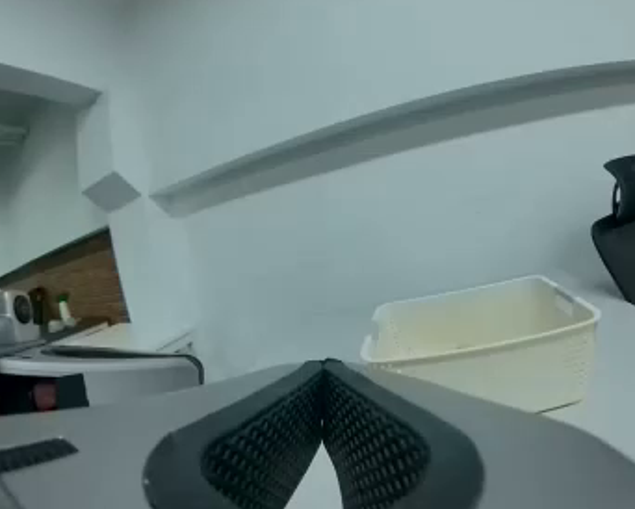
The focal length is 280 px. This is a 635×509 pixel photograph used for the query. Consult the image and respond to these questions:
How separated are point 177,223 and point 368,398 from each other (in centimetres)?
170.4

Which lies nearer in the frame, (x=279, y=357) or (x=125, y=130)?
(x=279, y=357)

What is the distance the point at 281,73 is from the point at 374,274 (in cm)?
97.7

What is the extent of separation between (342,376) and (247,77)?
4.464 ft

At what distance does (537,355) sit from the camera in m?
0.320

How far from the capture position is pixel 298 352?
2.718ft

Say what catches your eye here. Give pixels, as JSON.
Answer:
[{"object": "basket", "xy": [487, 342]}]

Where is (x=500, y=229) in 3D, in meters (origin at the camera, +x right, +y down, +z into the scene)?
(0.747, -0.088, 1.020)

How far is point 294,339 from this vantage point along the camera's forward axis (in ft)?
3.072

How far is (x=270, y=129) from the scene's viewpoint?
1.124 meters

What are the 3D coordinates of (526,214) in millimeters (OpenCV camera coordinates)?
(850, -143, 973)

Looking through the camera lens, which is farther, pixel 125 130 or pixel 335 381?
pixel 125 130

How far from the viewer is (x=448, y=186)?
106.0 cm

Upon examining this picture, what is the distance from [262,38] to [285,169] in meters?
0.640

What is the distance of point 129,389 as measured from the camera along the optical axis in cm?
12.7

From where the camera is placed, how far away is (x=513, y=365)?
33.3 centimetres

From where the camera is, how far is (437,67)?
0.870m

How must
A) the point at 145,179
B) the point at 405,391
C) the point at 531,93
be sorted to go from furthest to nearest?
the point at 145,179, the point at 531,93, the point at 405,391
